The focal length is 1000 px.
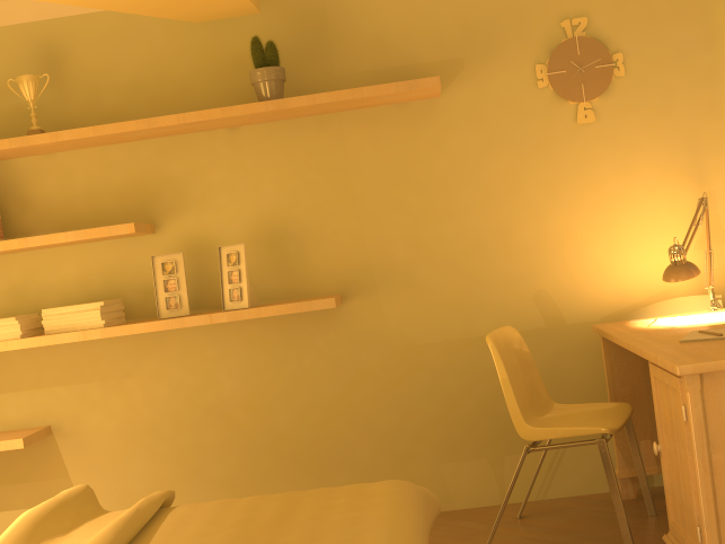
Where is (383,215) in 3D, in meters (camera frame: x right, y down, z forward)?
(0.09, -0.24, 4.22)

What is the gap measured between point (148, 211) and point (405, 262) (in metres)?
1.12

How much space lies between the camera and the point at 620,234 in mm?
4158

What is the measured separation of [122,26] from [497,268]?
1892 millimetres

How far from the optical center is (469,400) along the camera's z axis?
422cm

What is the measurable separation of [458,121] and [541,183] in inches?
17.1

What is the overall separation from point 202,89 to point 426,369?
152cm

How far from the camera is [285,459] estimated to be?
428cm

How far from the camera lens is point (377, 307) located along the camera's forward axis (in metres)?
4.23

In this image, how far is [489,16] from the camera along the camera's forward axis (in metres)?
4.17

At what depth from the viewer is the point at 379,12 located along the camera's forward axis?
4.20 meters

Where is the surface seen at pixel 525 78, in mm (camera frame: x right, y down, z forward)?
(680, -803, 4166)

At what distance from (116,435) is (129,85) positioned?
4.93 feet

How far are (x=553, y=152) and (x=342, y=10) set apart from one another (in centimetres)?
106

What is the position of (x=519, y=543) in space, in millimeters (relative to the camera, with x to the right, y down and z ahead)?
(577, 998, 3657)

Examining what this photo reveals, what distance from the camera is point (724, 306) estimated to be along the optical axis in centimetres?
414

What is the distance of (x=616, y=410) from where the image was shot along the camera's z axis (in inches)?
146

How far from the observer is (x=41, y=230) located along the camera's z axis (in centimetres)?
432
